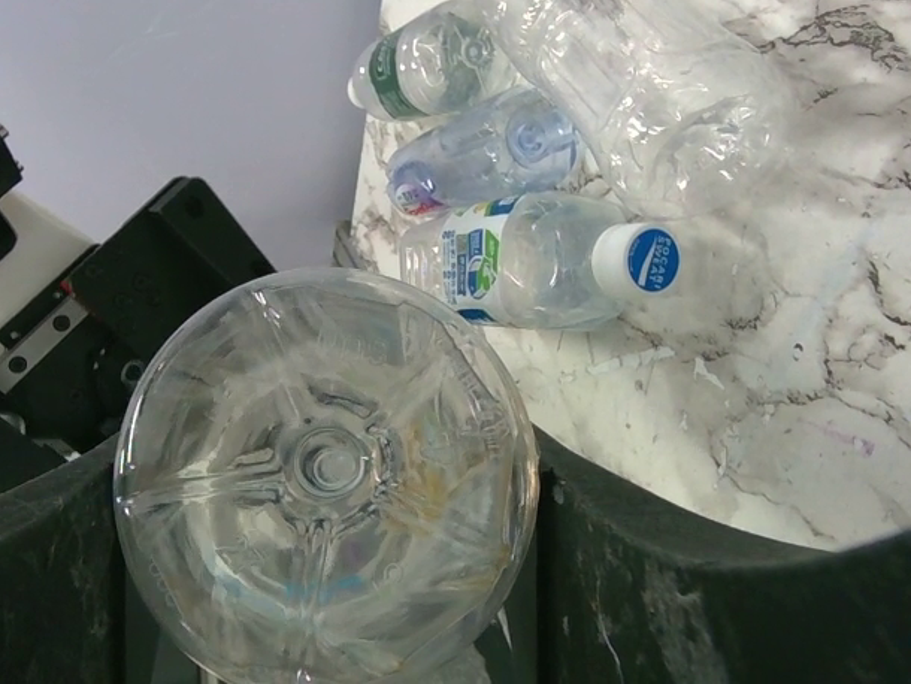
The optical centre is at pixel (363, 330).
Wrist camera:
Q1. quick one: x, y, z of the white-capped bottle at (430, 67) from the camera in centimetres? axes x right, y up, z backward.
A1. 4.1, 16.1, -39.6

